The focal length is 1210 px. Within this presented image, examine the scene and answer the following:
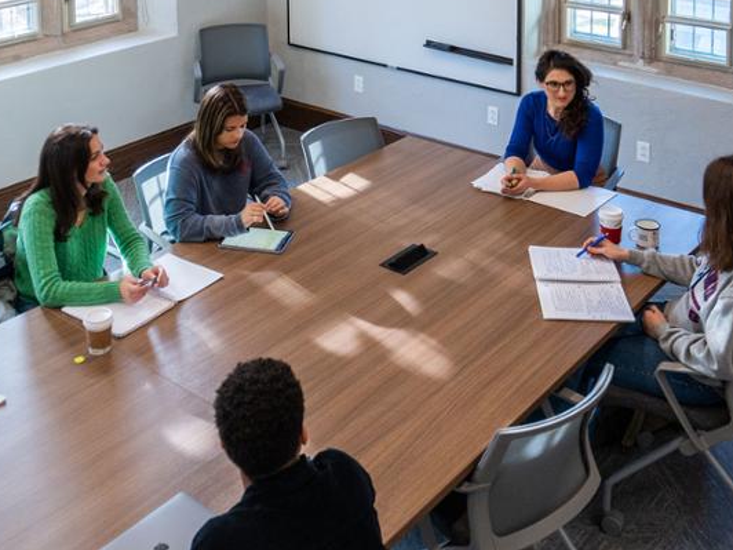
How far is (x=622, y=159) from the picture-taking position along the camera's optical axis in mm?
6683

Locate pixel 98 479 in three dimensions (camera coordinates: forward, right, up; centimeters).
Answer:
(303, -68, -51)

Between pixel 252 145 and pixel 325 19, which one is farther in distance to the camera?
pixel 325 19

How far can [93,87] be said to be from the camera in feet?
23.2

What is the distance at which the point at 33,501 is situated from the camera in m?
2.94

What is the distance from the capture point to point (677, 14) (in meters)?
6.43

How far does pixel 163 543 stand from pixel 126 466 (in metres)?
0.36

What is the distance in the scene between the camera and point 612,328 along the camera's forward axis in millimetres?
3920

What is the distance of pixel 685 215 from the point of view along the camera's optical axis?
4.80 meters

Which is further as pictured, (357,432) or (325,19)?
(325,19)

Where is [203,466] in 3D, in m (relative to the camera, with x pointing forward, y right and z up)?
(3.09, -0.42, -0.49)

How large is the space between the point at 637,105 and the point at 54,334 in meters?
3.86

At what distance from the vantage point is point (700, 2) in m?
6.30

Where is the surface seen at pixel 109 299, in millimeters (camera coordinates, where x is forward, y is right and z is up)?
(3875, -829, -80)

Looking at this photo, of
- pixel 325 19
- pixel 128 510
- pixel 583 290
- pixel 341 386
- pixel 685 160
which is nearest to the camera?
pixel 128 510

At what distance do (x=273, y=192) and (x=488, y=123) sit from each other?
8.99ft

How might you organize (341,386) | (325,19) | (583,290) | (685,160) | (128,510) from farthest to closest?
(325,19)
(685,160)
(583,290)
(341,386)
(128,510)

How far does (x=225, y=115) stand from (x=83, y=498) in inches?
74.8

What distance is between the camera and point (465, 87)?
23.8ft

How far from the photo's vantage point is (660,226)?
4601 millimetres

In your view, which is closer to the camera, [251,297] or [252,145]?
[251,297]

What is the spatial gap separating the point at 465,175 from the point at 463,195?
0.74ft

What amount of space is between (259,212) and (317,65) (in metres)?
3.71
